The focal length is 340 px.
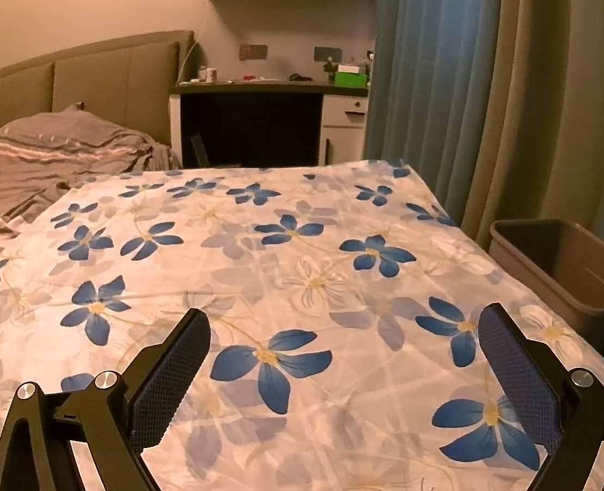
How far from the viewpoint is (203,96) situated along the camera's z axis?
158.4cm

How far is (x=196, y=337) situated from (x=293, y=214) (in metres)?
0.446

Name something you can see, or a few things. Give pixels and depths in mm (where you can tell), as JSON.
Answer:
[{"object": "dark desk", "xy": [251, 112], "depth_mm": 1605}, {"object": "floral bedspread", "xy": [267, 265], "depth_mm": 409}, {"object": "grey duvet", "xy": [22, 167]}]

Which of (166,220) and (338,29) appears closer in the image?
(166,220)

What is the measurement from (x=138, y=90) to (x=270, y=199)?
1.447 metres

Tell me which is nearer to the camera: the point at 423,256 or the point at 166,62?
the point at 423,256

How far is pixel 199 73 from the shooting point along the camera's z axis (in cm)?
170.7

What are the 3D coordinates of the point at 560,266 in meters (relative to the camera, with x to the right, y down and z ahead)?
(0.482, 0.051, 0.485)

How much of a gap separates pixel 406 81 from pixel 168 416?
1.165 metres

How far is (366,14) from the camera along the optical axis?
1.670 m

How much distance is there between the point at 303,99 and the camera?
4.812ft

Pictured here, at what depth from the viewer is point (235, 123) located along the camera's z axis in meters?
1.662

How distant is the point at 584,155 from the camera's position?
1.334ft

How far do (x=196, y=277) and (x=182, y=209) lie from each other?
205 mm

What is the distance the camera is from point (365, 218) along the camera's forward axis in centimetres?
53.7

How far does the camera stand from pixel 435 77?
2.558 feet

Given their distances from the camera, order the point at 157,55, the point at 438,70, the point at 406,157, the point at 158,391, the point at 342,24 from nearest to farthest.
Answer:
1. the point at 158,391
2. the point at 438,70
3. the point at 406,157
4. the point at 157,55
5. the point at 342,24

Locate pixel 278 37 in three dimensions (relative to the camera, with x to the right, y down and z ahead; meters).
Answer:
(-0.176, -1.237, 1.712)
